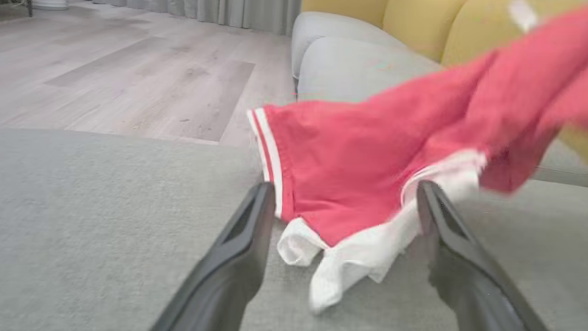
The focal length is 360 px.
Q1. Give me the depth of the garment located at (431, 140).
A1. 10.8 inches or so.

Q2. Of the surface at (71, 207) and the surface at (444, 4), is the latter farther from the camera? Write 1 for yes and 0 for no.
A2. 1

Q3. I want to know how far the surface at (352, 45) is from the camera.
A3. 50.0 inches, roughly.

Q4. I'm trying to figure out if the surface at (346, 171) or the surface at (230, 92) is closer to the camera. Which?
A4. Pretty sure it's the surface at (346, 171).

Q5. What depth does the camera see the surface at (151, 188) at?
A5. It's roughly 12.1 inches from the lens.

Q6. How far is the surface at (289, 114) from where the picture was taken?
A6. Approximately 11.0 inches.

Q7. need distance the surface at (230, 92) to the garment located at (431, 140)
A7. About 60.5 inches apart.

